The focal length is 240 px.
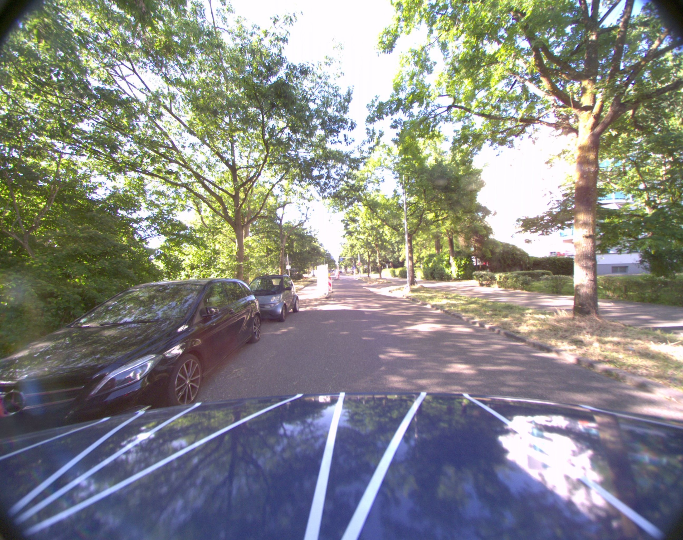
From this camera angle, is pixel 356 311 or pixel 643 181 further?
pixel 643 181

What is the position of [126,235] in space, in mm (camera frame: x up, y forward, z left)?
(1179, 7664, 6909)

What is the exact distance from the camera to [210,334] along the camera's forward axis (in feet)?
11.6

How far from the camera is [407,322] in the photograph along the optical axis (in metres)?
7.63

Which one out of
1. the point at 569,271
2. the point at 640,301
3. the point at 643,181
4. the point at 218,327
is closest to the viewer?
the point at 218,327

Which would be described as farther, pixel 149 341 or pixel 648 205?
pixel 648 205

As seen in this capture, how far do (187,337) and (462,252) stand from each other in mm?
24285

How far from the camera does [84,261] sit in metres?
4.84

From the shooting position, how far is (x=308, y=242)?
1361 inches

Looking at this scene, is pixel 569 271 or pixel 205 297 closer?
pixel 205 297

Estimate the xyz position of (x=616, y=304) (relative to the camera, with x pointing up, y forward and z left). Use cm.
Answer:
(-114, 853, -973)

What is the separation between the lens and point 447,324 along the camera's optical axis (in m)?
7.46

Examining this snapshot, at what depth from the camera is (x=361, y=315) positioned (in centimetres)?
900

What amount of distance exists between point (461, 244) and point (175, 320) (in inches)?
981

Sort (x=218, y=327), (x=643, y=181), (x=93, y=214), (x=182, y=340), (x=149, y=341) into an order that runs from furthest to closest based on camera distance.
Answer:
1. (x=643, y=181)
2. (x=93, y=214)
3. (x=218, y=327)
4. (x=182, y=340)
5. (x=149, y=341)

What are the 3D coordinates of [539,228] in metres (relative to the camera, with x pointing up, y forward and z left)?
(2.20, 11.92, -9.78)

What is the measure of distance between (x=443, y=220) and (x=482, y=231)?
3.82 m

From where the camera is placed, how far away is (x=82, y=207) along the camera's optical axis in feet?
22.9

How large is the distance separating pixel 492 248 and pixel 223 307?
72.7 ft

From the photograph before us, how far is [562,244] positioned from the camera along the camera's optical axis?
24.5m

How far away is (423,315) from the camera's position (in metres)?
8.91

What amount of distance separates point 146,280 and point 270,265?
28.7 m

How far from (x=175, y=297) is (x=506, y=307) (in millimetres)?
9886
